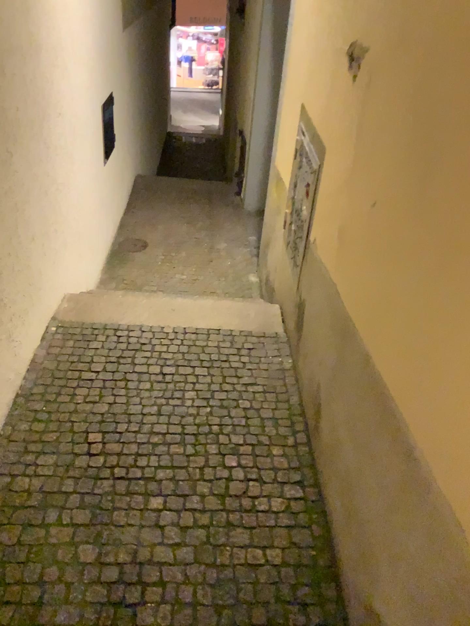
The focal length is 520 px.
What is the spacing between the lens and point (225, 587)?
1739mm

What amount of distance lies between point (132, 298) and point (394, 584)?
95.7 inches

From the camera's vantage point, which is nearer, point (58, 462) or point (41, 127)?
point (58, 462)

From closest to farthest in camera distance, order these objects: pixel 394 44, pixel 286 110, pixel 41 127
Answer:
pixel 394 44 < pixel 41 127 < pixel 286 110

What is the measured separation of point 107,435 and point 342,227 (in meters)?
1.34

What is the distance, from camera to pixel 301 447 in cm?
231

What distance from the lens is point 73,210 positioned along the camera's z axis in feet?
11.2

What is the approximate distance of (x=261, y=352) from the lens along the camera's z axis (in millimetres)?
2928

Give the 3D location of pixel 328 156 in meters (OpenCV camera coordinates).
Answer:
(0.41, -0.65, 2.25)

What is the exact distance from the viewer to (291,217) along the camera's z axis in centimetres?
321

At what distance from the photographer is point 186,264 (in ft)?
16.1

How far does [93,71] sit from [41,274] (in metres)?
1.98

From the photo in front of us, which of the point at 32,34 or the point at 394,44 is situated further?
the point at 32,34

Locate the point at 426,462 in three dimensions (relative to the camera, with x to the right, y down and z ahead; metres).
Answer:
(0.43, 0.35, 1.15)

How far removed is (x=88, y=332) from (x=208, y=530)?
1.45 m

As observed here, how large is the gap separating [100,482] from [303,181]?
1817mm

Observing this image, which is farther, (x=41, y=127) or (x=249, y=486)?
(x=41, y=127)

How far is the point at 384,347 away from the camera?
4.80 ft

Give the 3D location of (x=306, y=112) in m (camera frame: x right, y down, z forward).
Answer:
(0.39, -1.04, 2.78)

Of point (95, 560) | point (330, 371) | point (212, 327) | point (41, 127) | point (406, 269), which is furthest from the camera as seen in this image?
point (212, 327)

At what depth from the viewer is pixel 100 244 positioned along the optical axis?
15.2 feet

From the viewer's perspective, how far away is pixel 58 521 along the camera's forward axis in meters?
1.89

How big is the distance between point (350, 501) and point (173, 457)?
81 centimetres
